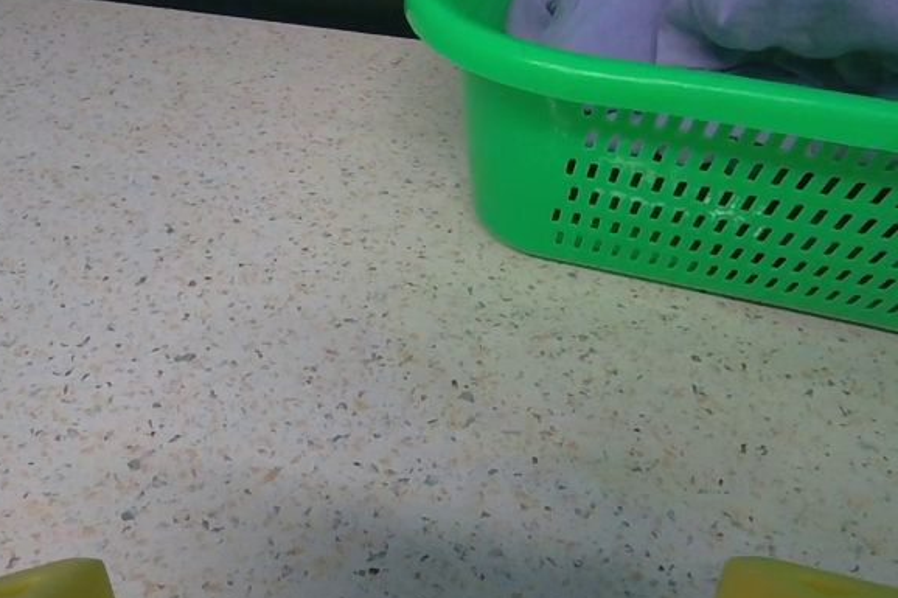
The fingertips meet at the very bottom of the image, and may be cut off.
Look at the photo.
Aiming the tool tip at the cloth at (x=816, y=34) without moving forward requires 126 mm to the right and 81 mm up.
Along the tool axis, the cloth sits beyond the tool tip by 145 mm.
